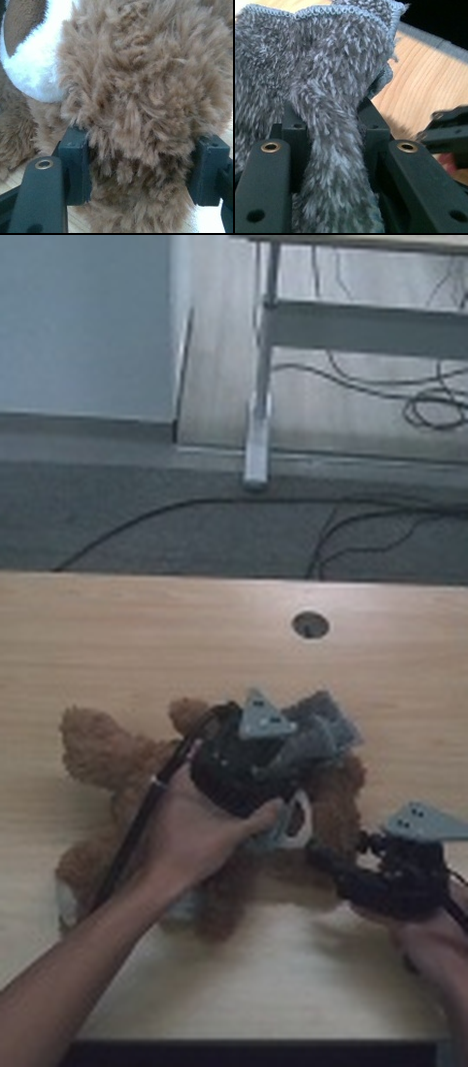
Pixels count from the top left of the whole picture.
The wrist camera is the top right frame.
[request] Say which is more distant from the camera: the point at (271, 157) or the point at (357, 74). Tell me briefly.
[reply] The point at (357, 74), I'd say.
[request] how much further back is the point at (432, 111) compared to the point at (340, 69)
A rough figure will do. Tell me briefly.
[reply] 21 cm behind.
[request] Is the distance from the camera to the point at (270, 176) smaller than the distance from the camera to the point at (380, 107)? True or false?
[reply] True
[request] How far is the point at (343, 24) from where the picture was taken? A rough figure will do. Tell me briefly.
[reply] Roughly 10 cm from the viewpoint.
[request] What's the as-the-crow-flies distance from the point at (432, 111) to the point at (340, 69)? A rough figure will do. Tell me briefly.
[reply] About 23 cm.
